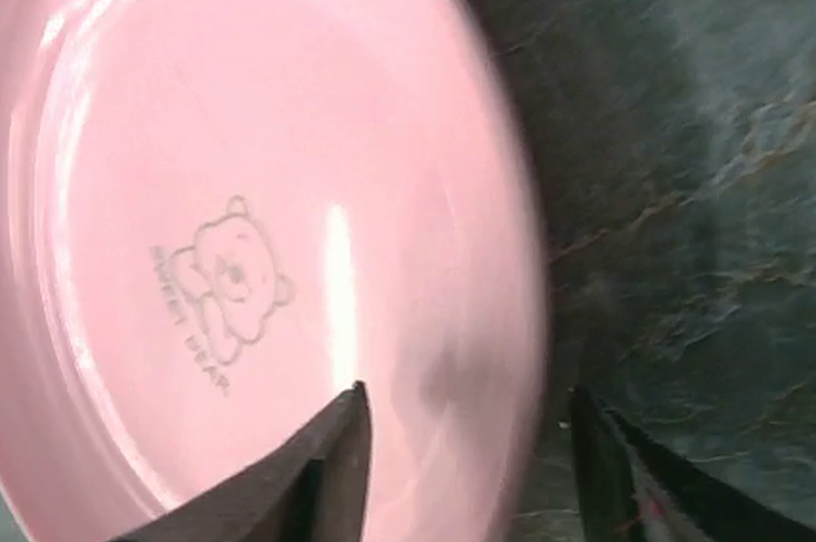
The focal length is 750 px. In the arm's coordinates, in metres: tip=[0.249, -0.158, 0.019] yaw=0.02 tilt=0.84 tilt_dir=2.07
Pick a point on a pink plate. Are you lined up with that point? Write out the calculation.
Pink plate: at (230, 184)
Going straight down, the gripper lands at: (476, 411)
Offset right in the picture ≈ -0.072 m
Offset up in the picture ≈ 0.046 m
Picture right, in the arm's axes = (cos(yaw), sin(yaw)) = (cos(0.02), sin(0.02)) = (1.000, 0.020)
Picture up, in the arm's axes = (-sin(yaw), cos(yaw)) = (-0.020, 1.000)
Move = offset right * picture right + offset up * picture up = -0.072 * (1.000, 0.020) + 0.046 * (-0.020, 1.000) = (-0.073, 0.045) m
Goal = tip + move = (0.249, -0.158) + (-0.073, 0.045) = (0.176, -0.113) m
Length of the move = sqrt((-0.073)^2 + 0.045^2) = 0.086 m
Lined up (within 0.02 m)? 0.086 >= 0.02, so no
